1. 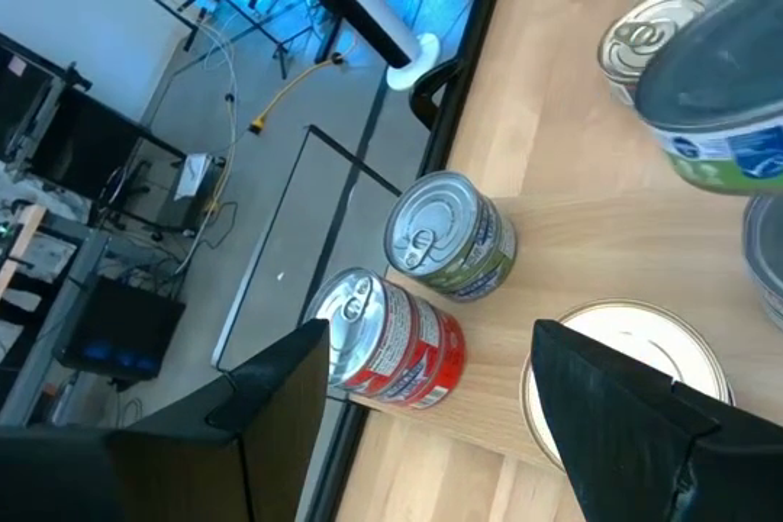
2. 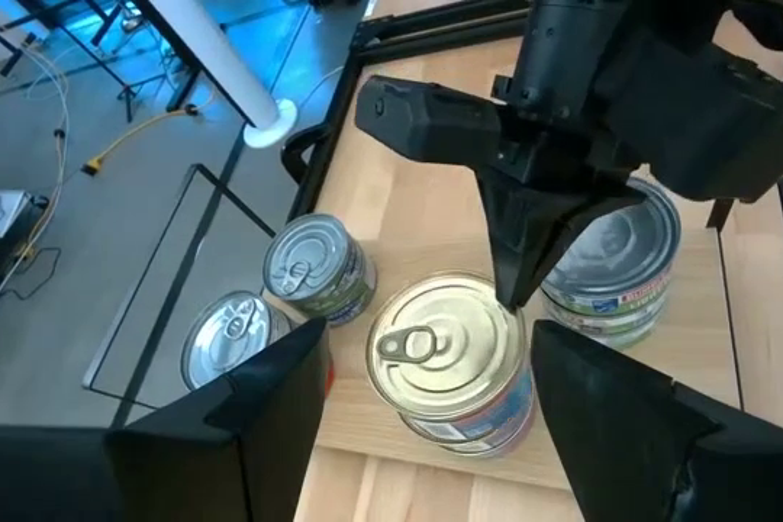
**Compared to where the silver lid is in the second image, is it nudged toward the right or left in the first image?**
right

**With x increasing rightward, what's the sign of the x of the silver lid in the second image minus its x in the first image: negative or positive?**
negative

